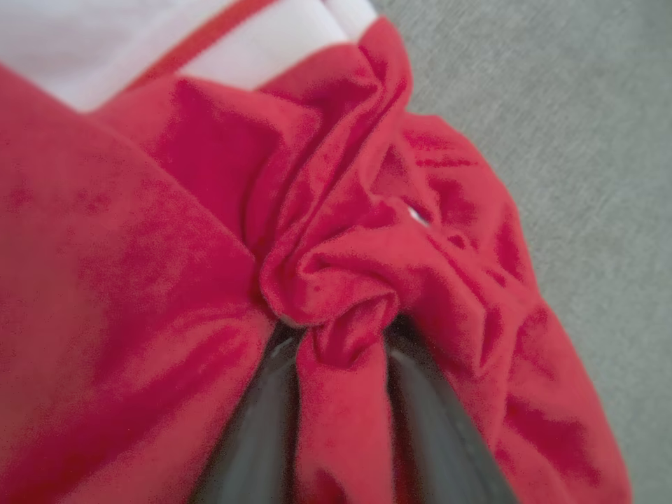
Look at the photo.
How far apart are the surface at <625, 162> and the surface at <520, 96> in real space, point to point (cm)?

Approximately 5.4 centimeters.

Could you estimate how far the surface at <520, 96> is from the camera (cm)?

Approximately 13.5 centimeters.

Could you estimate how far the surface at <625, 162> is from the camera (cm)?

Approximately 13.8 centimeters.

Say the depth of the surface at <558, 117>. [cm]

Approximately 13.6 centimeters.

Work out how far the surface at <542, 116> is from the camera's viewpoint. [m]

Approximately 0.135 meters.

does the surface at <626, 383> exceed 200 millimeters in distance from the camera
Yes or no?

No.

